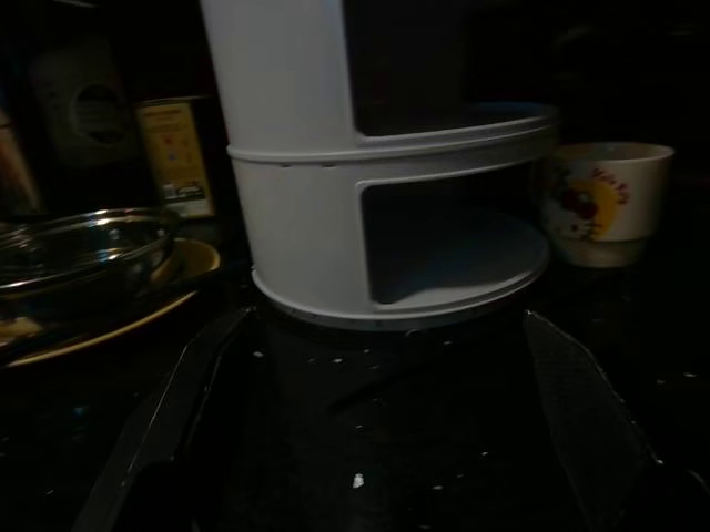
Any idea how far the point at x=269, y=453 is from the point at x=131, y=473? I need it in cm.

approx 15.4 cm

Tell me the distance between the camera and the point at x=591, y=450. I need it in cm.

It's about 7.5 cm away.

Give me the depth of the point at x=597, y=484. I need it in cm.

7.3 cm, roughly.

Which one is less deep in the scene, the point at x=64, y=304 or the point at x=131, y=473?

the point at x=131, y=473

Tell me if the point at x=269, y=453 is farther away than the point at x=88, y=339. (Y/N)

N

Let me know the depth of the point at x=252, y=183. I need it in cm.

About 29.5 cm from the camera.

